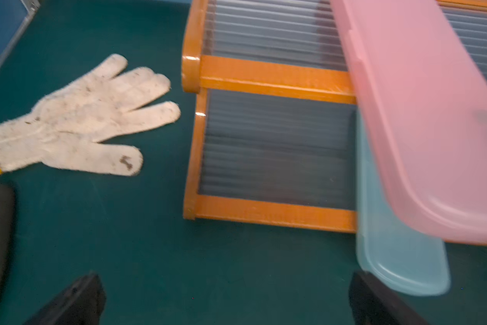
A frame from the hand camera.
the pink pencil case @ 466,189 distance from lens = 12.0 centimetres.
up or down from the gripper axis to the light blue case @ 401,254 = Down.
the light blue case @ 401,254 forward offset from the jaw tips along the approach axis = 9.4 centimetres.
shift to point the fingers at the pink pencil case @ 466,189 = 11.2 centimetres to the right, 1.1 centimetres up.
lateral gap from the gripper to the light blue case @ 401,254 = 15.5 centimetres to the right.
